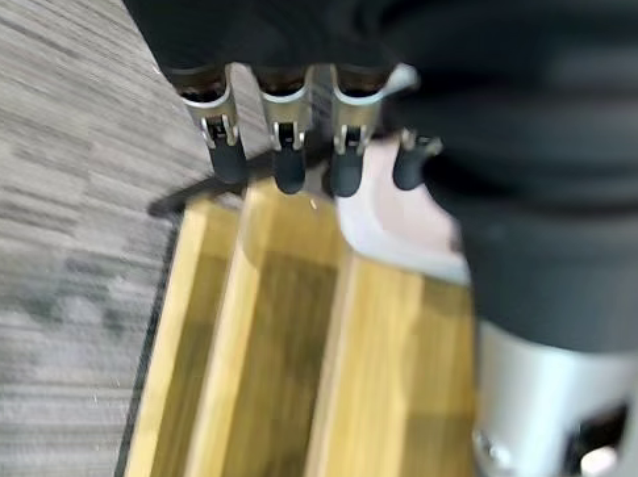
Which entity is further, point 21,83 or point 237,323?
point 21,83

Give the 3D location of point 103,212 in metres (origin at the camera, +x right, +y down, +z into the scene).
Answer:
(-0.314, -0.037, 0.628)

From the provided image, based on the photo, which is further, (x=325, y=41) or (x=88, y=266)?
(x=88, y=266)

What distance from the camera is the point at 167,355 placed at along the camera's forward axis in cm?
57.2

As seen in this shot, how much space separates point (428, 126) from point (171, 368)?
0.588 m

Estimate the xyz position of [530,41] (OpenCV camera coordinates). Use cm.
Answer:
(2.2, -2.1, 4.2)

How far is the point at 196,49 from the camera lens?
79 millimetres

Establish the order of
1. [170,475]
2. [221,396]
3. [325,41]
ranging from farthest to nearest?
[170,475], [221,396], [325,41]

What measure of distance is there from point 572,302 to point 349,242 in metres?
0.229

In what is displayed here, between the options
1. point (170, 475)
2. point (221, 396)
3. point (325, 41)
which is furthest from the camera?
point (170, 475)

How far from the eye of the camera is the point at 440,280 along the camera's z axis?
1.193ft

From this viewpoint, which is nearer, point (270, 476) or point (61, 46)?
point (270, 476)

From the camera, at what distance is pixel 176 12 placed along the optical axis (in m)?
0.068

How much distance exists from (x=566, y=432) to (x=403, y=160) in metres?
0.089

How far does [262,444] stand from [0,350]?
372 mm

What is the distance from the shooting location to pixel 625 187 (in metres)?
0.045

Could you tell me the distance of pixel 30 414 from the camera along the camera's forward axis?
0.562 metres

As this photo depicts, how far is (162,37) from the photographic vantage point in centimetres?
7.6

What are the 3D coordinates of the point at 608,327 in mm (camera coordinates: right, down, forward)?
(43, 13, 58)

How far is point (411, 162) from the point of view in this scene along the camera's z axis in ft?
0.429

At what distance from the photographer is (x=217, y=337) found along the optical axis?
1.382 ft

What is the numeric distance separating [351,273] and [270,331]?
0.580 feet

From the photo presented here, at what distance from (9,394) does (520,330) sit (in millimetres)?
676
